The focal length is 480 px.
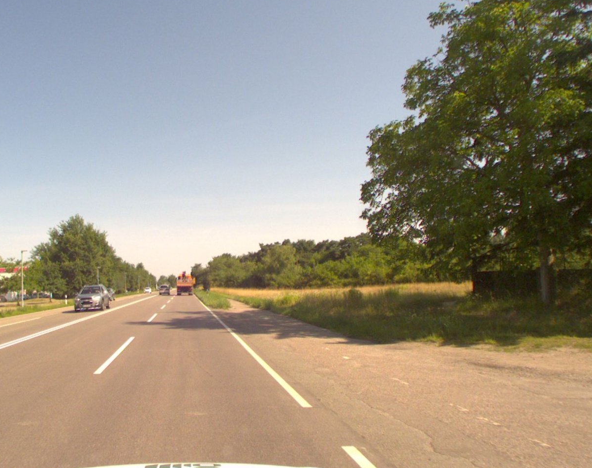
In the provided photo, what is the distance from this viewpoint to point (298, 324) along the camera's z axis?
18871 millimetres

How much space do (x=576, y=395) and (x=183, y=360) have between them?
6.21 meters

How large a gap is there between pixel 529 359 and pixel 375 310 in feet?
38.0

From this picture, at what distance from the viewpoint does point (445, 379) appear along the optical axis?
8.66 meters

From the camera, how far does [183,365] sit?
28.4 ft

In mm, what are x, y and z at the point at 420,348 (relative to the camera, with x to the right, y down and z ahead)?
(2847, 2790, 12560)

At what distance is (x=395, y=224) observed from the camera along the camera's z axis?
2284 centimetres

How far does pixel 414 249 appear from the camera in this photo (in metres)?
22.8

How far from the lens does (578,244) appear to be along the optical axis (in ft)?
61.8

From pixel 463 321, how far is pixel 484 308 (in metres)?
5.72

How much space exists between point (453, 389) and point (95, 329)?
12.4 meters

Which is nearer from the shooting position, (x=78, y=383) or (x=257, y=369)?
(x=78, y=383)

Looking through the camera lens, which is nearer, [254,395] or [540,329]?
[254,395]

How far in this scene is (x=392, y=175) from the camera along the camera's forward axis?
20773 millimetres

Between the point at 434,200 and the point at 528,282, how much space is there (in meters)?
6.55

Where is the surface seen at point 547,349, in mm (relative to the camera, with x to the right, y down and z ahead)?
(5098, 2483, 11640)

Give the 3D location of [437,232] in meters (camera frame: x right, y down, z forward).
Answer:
(4.38, 0.03, 17.71)

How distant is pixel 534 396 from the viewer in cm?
756

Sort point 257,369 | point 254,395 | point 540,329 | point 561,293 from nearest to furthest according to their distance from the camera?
point 254,395, point 257,369, point 540,329, point 561,293

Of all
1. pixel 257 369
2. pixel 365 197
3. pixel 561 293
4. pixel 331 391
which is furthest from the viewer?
pixel 365 197

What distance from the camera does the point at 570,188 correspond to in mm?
16271

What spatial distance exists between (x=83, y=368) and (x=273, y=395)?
12.8 feet

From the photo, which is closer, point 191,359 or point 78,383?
point 78,383
